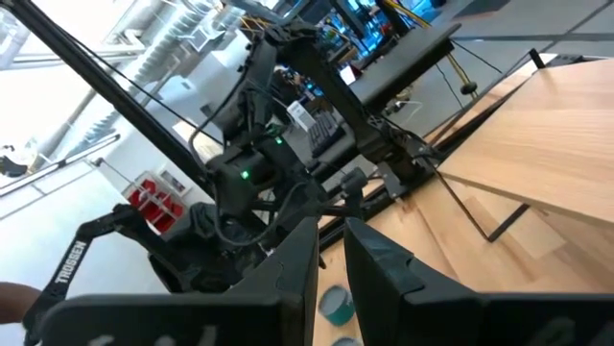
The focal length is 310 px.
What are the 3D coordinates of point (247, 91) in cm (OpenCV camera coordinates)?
(-7.8, -11.5, 43.0)

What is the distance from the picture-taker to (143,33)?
165.02 inches

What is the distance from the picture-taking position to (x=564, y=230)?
1.270ft

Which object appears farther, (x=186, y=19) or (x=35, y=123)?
(x=186, y=19)

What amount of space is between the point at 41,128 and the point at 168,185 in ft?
4.916

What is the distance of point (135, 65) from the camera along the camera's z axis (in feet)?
13.720

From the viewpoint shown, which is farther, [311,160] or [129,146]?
[129,146]

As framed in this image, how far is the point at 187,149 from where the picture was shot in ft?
2.248

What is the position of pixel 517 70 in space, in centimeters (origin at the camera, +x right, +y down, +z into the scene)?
(52.7, -25.7, 75.8)

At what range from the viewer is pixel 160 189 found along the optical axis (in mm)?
4075

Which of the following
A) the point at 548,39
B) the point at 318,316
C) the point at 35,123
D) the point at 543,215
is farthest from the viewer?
the point at 35,123

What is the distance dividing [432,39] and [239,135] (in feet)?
2.615

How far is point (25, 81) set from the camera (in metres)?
3.036

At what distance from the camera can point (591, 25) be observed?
2225mm

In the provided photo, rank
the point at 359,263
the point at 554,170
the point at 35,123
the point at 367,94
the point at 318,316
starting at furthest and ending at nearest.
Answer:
the point at 35,123 > the point at 367,94 > the point at 318,316 > the point at 554,170 > the point at 359,263

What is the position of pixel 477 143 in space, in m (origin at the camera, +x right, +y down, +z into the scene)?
(0.222, -0.040, 0.395)

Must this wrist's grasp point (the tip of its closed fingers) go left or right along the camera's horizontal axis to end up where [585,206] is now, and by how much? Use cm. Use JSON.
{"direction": "right", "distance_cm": 20.6}

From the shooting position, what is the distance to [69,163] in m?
3.117

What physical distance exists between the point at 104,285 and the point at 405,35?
2.801 m

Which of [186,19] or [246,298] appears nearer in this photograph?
[246,298]

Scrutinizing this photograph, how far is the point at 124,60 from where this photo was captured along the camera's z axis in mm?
4087

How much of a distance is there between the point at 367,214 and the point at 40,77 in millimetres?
3880

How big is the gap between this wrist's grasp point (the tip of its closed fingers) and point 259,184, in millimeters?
306

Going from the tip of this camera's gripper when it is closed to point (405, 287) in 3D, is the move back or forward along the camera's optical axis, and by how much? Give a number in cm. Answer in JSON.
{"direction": "back", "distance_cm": 4.8}

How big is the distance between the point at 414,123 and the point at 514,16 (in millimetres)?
1715

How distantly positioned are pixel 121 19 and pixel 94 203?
2.234 meters

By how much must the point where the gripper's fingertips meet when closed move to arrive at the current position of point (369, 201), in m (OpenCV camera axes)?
(0.145, 0.045, 0.631)
